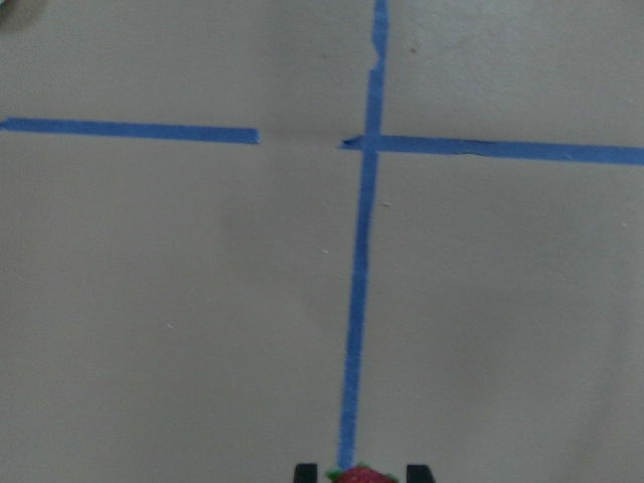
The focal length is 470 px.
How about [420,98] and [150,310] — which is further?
[150,310]

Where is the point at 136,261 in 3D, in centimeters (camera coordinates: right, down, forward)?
(-12.3, 1.4, 30.6)

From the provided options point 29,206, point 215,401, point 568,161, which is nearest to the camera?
point 568,161

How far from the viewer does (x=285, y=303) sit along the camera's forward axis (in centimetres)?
28.8

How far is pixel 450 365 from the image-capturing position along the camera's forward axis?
27.1cm

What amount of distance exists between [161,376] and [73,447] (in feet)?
0.259

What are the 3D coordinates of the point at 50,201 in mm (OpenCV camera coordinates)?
(-186, -26, 318)

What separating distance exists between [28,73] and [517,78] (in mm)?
326

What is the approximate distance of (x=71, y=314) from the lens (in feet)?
1.022

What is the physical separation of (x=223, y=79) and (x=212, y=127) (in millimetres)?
31

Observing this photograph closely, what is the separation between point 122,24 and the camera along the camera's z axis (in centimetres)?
31.5

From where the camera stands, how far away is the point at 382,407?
27.6cm

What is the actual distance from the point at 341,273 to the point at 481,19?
173 millimetres

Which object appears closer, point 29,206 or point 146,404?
point 146,404

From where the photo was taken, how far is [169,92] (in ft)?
1.008

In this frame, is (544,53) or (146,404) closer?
(544,53)

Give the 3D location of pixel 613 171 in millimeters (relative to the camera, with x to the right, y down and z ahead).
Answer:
(163, -39, 262)

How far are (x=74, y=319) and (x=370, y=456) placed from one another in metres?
0.211

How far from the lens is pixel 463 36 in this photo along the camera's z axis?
10.95 inches

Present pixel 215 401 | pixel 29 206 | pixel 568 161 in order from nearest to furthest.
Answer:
pixel 568 161 < pixel 215 401 < pixel 29 206

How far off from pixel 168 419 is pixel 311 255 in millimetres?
140

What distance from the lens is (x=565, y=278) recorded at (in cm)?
26.3

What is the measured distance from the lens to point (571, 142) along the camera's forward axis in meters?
0.266
